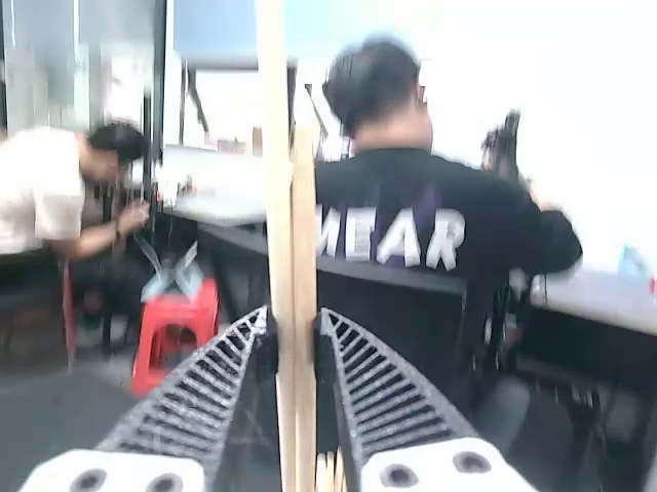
Question: Please verify whether the lens is less than 12 cm from pixel column 138, row 445.
Answer: Yes

Question: i need the depth for pixel column 584, row 78
Answer: 181 cm

Question: Please report how much more distance separates the camera from pixel column 189, row 88 than from pixel column 541, row 77.
Answer: 89 cm

Question: So is pixel column 234, row 153 further from the camera than 200 cm, would you say?
Answer: Yes

Question: What's the distance from my viewpoint to pixel column 537, row 355?
Answer: 148 cm

Question: If you stretched a string from pixel column 537, row 355 straight to pixel column 189, row 88, how long would it be?
Answer: 232 cm

